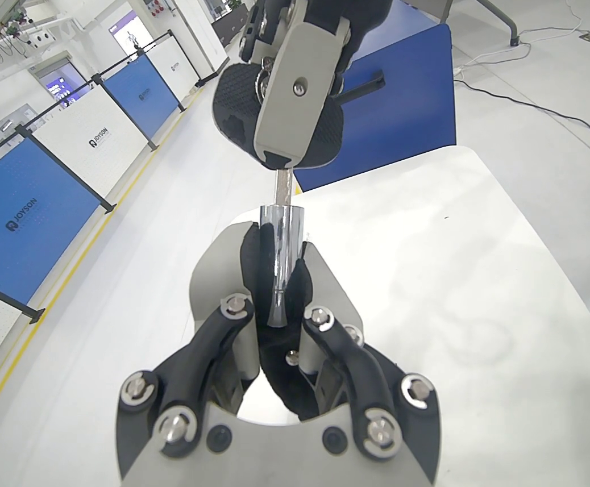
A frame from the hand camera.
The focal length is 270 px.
Input: Check whether the distance from the camera to the lock near column 285, row 227 exceeds 7.2 cm.
Output: Yes.
Input: Tell me the distance between the lock near column 285, row 227 and the key near column 285, row 184.
Output: 2.1 cm.
Input: I need the actual distance from the spot at pixel column 241, row 321 to the spot at pixel column 331, row 377, not the on-screen one.
Output: 3.1 cm.
Input: Of the key near column 285, row 184 and the spot at pixel column 559, row 384, which sits deeper in the scene?
Output: The spot at pixel column 559, row 384.
Input: What's the camera depth reading for the spot at pixel column 535, row 287?
Output: 35.4 cm.
Input: Is the spot at pixel column 3, row 178 nearer to the point the photo was taken from than the spot at pixel column 206, row 42?
Output: Yes.
Input: Is the spot at pixel column 331, row 377 nearer to the point the photo was taken from than the spot at pixel column 402, row 112?
Output: Yes.
